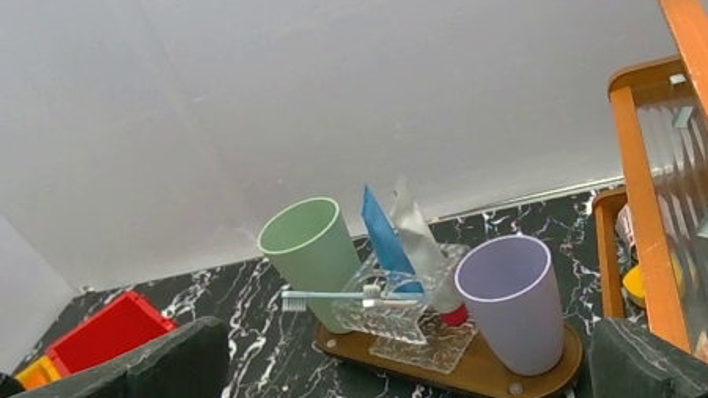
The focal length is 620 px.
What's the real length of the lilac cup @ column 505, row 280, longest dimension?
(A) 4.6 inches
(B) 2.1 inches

A

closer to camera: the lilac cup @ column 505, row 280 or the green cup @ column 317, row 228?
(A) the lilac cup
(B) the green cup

A

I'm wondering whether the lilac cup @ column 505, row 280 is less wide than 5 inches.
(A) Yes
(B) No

A

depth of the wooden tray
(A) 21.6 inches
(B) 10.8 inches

A

